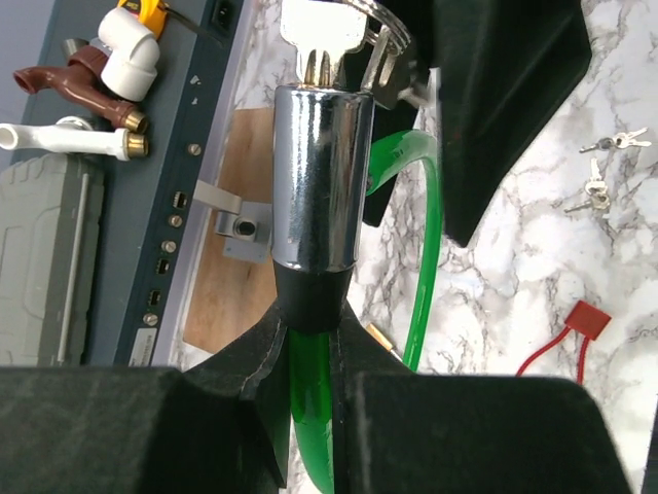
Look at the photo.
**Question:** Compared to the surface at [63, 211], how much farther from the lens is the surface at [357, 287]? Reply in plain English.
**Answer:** Something like 0.240m.

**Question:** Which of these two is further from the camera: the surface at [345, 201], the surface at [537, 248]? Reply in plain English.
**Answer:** Farther: the surface at [537, 248]

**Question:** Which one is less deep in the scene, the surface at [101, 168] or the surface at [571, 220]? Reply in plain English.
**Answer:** Should be the surface at [101, 168].

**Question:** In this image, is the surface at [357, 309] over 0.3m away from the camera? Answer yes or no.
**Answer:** Yes

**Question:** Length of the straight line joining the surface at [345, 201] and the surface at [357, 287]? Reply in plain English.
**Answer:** roughly 0.500m

